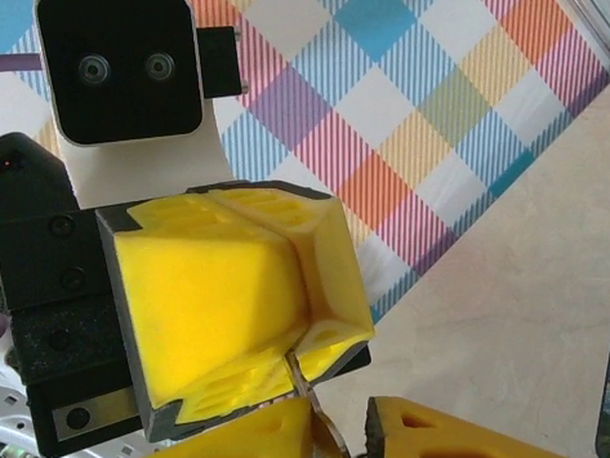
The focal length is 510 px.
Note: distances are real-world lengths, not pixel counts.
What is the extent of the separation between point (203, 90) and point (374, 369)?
21.83 inches

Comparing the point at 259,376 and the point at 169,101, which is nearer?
the point at 259,376

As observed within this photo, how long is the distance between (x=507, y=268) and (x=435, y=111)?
0.935ft

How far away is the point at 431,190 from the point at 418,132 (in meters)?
0.092

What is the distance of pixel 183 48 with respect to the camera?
156 mm

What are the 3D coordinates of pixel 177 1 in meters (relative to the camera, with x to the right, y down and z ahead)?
(-0.038, -0.067, 0.152)

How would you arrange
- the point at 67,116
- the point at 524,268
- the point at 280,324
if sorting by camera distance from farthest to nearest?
the point at 524,268
the point at 67,116
the point at 280,324

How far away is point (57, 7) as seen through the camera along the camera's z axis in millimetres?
138

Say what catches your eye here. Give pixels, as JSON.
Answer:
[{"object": "key", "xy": [343, 438]}]

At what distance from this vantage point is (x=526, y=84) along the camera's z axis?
762 mm

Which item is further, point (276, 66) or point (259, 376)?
point (276, 66)

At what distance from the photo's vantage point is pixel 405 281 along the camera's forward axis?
809mm

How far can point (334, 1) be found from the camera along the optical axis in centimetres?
70.0

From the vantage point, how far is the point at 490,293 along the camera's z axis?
57.4 centimetres

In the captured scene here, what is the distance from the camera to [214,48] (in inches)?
6.38

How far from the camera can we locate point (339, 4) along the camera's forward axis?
702mm

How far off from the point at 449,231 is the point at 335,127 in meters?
0.248

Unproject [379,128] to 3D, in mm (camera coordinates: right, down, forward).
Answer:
(112, -149, 749)
